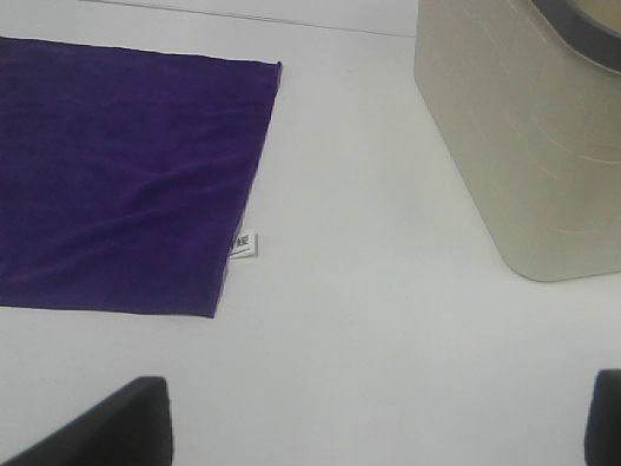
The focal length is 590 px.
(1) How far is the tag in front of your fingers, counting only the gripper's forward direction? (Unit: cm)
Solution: Around 33.5 centimeters.
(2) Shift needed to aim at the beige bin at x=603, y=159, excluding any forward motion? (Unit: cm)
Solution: Right 14.0 centimeters and up 0.4 centimeters.
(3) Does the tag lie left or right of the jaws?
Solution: Left.
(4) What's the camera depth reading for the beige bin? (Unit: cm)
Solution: Around 35.2 centimeters.
